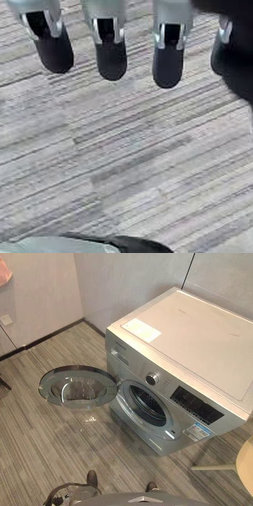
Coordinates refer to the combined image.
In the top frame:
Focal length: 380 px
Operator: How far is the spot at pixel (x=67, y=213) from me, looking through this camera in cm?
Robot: 58.1 centimetres
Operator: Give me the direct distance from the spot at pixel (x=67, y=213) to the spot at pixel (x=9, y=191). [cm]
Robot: 9.4 centimetres
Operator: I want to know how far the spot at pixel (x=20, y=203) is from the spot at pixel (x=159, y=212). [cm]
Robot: 21.3 centimetres
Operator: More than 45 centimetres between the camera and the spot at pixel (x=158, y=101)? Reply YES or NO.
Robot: YES
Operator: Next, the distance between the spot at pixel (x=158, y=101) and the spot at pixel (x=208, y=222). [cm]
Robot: 21.6 centimetres
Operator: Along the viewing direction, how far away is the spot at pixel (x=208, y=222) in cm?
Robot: 58.9 centimetres
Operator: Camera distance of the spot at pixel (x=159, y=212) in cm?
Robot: 58.9 centimetres
